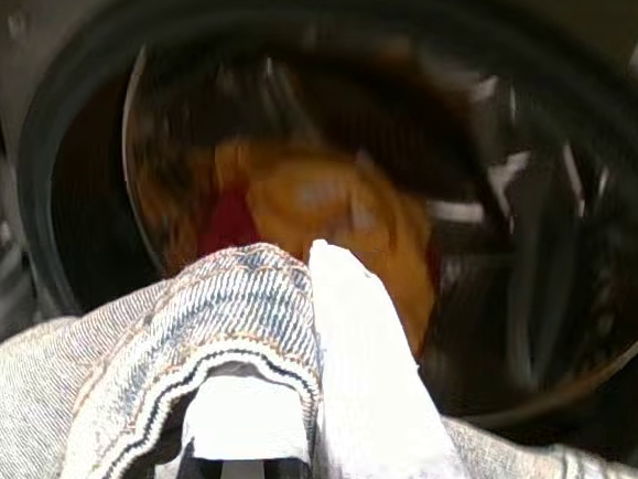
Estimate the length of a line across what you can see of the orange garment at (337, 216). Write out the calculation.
Physical span ≈ 27.8 cm
Edge pixels: (237, 140), (435, 290)
Span in the image = √((435 − 237)² + (290 − 140)²) = 248 px
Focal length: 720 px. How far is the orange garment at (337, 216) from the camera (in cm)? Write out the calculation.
Depth = focal length × physical span ÷ span in the image = 720 × 27.8 ÷ 248 = 80.7 cm
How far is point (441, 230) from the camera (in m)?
0.841
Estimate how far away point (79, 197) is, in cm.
51.3
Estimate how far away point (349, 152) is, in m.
0.825
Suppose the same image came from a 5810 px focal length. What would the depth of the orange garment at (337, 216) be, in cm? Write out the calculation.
Depth = focal length × physical span ÷ span in the image = 5810 × 27.8 ÷ 248 = 651.3 cm
